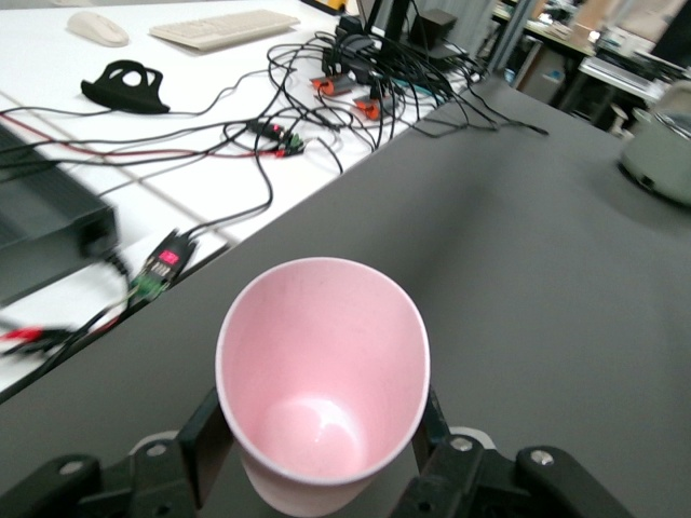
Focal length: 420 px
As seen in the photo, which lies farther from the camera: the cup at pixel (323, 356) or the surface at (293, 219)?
the surface at (293, 219)
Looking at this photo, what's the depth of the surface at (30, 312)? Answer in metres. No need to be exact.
0.36m
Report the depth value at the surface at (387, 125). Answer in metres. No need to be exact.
0.85m
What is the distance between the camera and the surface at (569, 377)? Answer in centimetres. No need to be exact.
47cm
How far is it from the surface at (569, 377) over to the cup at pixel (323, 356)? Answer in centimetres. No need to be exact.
40cm
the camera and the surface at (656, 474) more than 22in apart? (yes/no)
no
